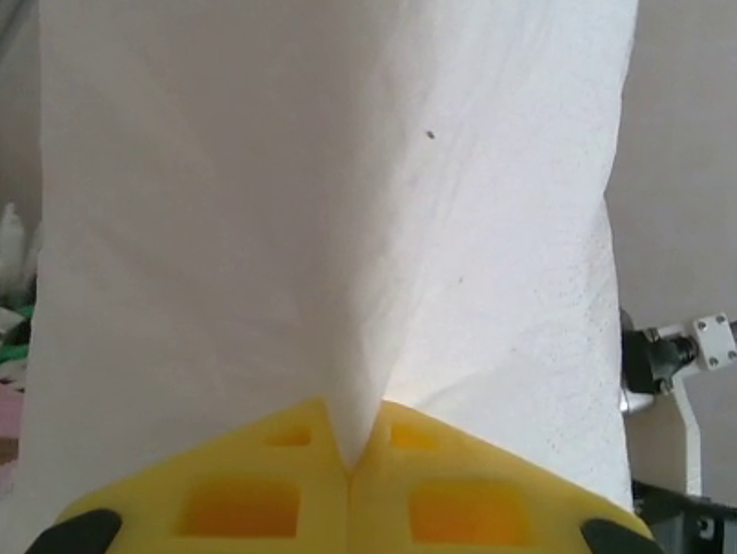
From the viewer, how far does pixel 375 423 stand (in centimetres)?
8.4

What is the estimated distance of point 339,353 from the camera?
0.091m

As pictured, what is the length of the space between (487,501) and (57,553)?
3.9 cm

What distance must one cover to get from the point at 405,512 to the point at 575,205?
8.2 cm

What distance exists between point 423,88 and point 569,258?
0.169ft

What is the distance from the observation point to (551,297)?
5.18 inches

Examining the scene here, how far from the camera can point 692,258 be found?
0.692 meters

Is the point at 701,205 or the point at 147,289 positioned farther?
the point at 701,205

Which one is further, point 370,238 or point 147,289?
point 147,289

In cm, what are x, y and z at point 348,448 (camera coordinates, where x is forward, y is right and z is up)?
(7.8, -0.2, -1.8)

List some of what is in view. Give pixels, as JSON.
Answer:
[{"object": "white paper napkin", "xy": [330, 90]}]

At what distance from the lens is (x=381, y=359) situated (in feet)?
0.300

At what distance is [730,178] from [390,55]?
0.650 meters

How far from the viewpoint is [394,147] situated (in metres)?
0.097

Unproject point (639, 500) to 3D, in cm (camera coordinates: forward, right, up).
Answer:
(23.7, 8.6, -7.1)

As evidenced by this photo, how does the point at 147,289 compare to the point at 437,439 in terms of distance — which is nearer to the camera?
the point at 437,439

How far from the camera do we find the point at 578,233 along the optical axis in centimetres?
13.5

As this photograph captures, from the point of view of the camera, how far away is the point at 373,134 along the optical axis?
0.097 m
